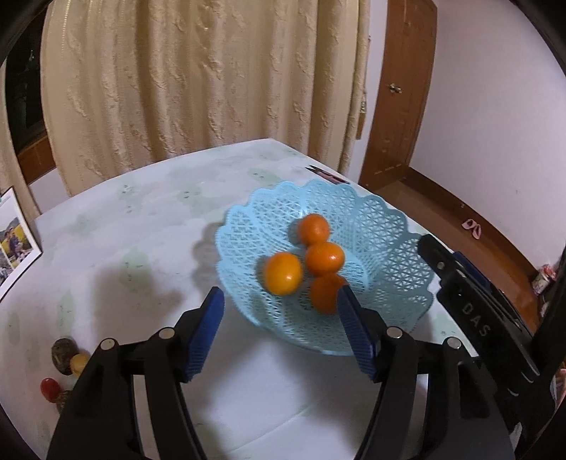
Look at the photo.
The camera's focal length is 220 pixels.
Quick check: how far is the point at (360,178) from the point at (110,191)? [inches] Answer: Just about 62.3 inches.
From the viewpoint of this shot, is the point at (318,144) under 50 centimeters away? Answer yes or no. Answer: No.
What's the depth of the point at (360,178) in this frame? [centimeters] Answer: Maybe 156.5 centimeters.
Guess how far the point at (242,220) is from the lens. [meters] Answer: Estimated at 0.231 meters.
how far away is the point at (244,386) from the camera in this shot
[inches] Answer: It's 5.6 inches away.
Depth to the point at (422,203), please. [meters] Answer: Depth: 1.863 meters.
